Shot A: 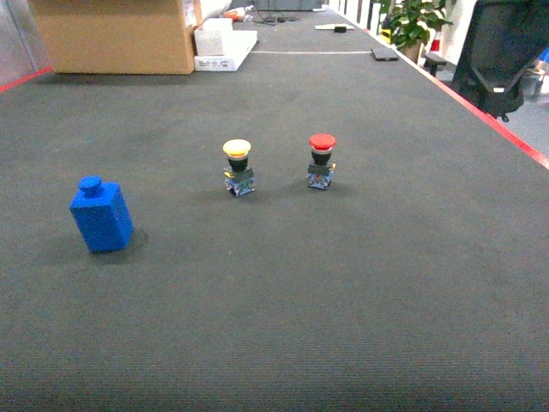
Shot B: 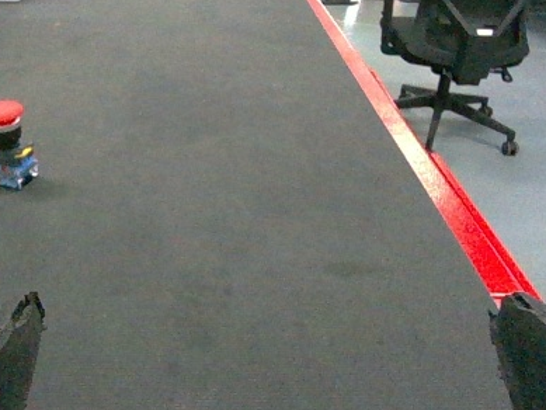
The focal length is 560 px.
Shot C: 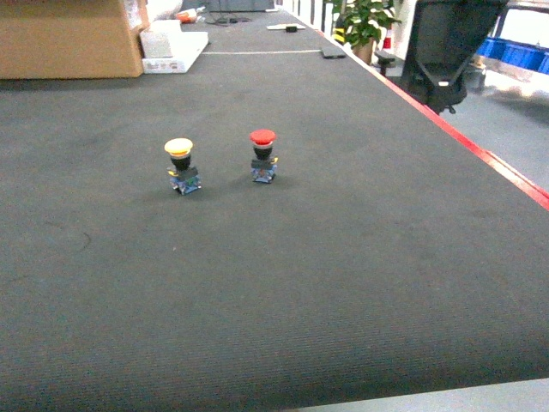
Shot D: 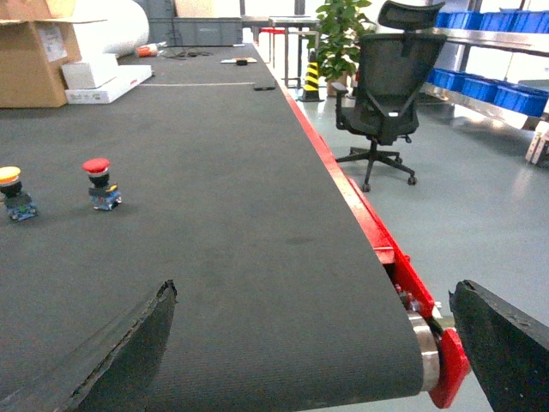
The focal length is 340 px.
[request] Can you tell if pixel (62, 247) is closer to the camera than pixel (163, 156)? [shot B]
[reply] Yes
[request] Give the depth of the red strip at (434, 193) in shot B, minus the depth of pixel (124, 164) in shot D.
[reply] -16.1 cm
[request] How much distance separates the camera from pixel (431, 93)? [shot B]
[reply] 254.8 cm
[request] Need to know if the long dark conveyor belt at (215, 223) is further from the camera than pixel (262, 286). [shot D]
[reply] Yes
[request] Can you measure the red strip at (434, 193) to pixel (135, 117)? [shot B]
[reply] 35.7 cm
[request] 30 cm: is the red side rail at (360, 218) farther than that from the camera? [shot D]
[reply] Yes
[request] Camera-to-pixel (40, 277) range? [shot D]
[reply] 42.6 cm
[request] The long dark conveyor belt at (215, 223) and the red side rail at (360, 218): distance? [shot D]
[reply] 23.1 cm
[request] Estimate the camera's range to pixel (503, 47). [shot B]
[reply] 215.7 cm
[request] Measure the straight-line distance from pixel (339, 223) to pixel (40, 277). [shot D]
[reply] 41.2 cm
